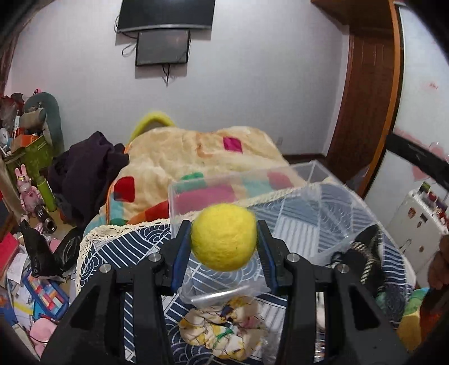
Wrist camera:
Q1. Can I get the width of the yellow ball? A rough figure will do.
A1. roughly 41 mm

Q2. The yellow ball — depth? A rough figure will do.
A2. roughly 95 mm

